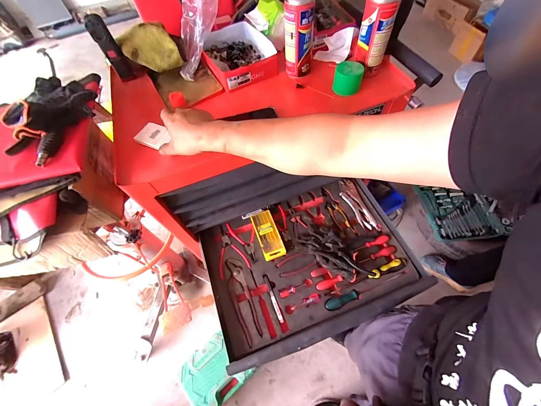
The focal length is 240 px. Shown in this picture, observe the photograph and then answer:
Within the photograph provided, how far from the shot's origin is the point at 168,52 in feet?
1.946

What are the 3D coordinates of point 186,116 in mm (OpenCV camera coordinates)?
(-148, -153, 426)

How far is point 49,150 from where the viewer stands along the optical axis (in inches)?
17.27

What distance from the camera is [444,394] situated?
0.280 m

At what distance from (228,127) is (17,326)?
5.903 feet

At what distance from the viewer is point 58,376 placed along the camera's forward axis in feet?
3.964

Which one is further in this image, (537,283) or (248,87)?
(248,87)

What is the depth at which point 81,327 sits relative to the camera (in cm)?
130.9

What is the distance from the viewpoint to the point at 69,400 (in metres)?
1.160

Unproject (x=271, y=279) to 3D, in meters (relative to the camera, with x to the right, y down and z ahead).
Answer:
(0.002, 0.224, 0.709)

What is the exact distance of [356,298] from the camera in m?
0.664

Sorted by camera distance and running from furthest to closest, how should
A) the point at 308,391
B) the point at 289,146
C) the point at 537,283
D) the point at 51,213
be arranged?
the point at 308,391
the point at 51,213
the point at 289,146
the point at 537,283

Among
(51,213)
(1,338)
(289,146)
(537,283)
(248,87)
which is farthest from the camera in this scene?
(1,338)

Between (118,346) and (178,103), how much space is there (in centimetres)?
131.4

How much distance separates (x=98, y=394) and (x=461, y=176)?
166.6 centimetres

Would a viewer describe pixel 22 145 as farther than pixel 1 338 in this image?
No

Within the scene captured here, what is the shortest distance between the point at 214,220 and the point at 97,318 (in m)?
1.140

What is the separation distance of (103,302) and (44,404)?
0.477m

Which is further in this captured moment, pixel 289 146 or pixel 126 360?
pixel 126 360

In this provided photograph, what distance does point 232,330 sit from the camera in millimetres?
658

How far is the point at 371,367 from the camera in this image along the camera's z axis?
53.8 cm

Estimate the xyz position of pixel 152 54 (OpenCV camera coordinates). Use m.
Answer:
(-0.291, -0.367, 0.595)

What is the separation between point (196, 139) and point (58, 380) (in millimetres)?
1573
